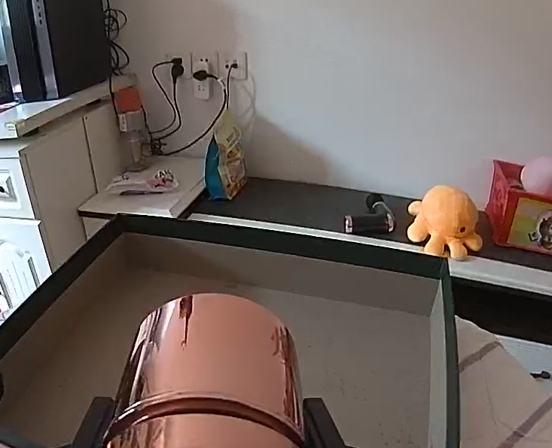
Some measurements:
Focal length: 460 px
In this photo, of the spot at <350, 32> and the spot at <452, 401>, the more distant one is the spot at <350, 32>.
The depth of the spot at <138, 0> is 127 cm.
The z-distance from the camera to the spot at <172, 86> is 135 cm.
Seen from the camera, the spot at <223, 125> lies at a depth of 126 cm.
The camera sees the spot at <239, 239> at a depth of 37 cm.
